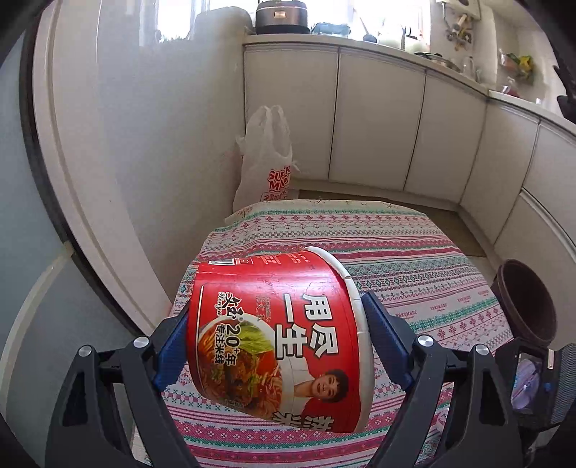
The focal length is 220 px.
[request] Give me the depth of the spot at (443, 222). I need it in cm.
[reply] roughly 94.9 centimetres
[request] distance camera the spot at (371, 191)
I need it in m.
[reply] roughly 1.061 metres
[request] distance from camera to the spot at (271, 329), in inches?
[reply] roughly 3.4 inches
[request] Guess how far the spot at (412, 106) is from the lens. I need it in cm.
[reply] roughly 73.6 centimetres
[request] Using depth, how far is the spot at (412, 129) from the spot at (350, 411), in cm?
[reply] roughly 108.8 centimetres
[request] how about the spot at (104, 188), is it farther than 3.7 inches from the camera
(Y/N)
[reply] Y
